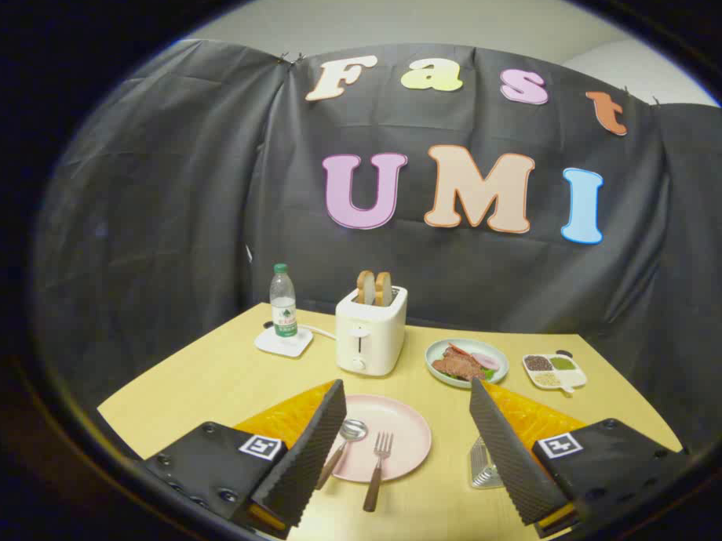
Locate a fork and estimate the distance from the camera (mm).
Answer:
(377, 465), 262 mm

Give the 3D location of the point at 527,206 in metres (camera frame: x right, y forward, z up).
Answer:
(0.512, 0.666, 0.245)

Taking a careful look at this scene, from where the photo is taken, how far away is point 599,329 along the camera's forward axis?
2.014 feet

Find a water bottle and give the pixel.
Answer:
[283,305]

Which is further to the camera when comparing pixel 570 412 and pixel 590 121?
pixel 590 121

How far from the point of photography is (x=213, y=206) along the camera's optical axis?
819 millimetres

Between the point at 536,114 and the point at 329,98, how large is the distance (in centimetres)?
76.3

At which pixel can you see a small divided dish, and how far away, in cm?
[553, 369], 43.1 cm

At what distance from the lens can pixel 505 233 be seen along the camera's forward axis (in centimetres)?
71.1

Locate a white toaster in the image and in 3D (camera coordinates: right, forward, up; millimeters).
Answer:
(370, 334), at (15, 469, -137)

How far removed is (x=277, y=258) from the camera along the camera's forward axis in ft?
3.13

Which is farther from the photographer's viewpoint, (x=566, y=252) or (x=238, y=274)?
(x=238, y=274)

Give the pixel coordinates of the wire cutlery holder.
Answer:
(482,463)

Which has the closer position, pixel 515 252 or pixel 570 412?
pixel 570 412

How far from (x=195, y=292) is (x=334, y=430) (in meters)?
0.97

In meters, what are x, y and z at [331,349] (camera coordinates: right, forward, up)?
(-0.080, 0.612, -0.222)

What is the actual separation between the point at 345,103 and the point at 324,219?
0.52 m

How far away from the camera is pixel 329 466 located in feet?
0.84

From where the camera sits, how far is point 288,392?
44.1cm

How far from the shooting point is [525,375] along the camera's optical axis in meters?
0.45

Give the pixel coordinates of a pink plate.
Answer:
(402,430)

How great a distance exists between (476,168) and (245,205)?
0.84 meters

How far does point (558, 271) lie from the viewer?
2.175ft
